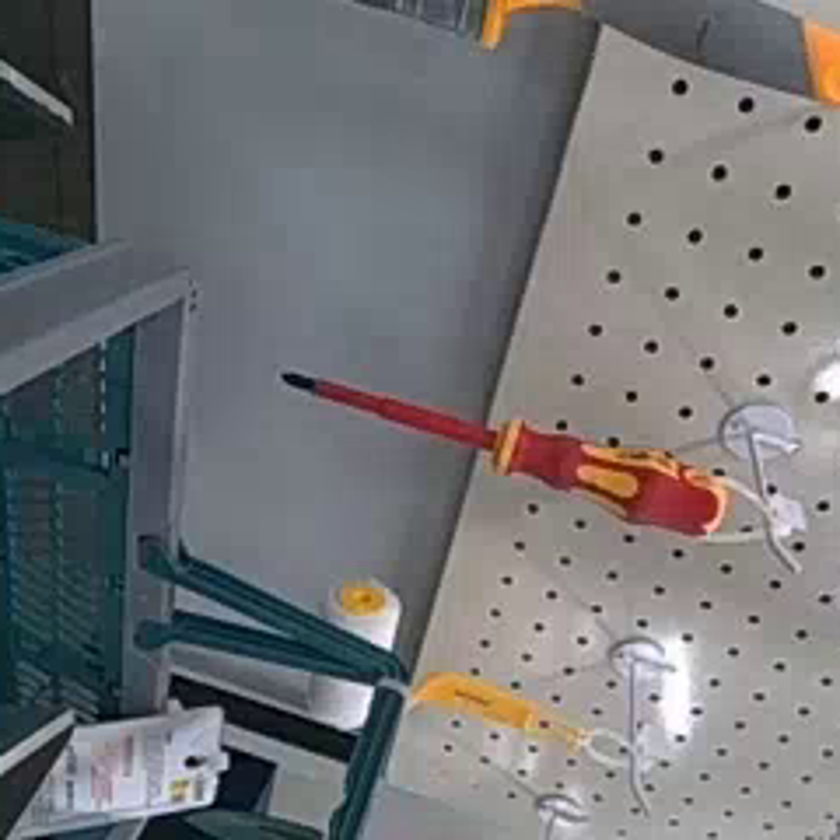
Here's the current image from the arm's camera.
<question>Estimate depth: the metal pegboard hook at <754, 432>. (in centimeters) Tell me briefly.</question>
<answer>Somewhere near 38.9 centimetres.</answer>
